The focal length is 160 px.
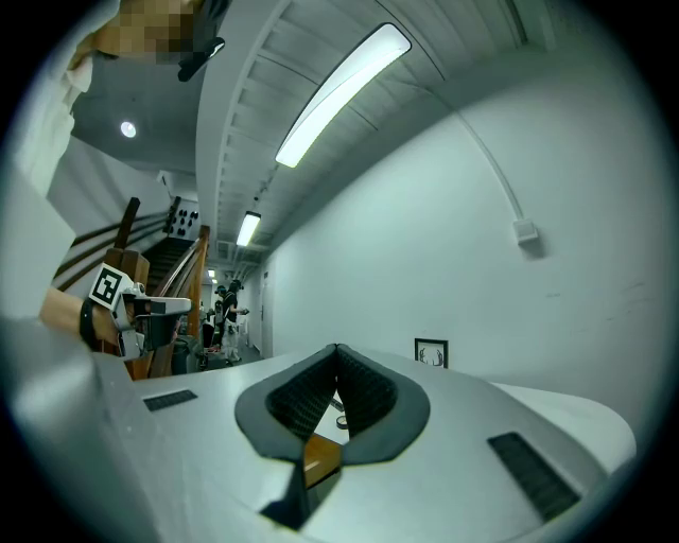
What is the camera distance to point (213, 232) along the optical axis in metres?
2.50

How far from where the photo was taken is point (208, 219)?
6.793 ft

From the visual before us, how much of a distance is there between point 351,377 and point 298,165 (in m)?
1.98

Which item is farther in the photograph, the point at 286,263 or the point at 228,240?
the point at 228,240

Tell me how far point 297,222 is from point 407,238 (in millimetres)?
1762

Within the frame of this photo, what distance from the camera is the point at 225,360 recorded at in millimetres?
1995

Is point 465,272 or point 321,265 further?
point 321,265

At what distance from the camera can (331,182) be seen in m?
1.64

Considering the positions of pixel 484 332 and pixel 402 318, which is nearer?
pixel 484 332

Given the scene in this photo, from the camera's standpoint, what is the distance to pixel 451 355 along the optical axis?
60.3 cm

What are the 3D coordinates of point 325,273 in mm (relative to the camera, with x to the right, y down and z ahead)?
(-140, 45, 1496)

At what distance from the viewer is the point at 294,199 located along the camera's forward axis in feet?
7.08

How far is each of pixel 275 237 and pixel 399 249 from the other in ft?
9.16

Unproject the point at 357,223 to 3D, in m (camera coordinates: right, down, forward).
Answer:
(0.134, -0.357, 1.236)

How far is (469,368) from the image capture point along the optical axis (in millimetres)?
526

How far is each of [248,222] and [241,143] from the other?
1.05m

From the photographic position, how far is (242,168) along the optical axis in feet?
4.90
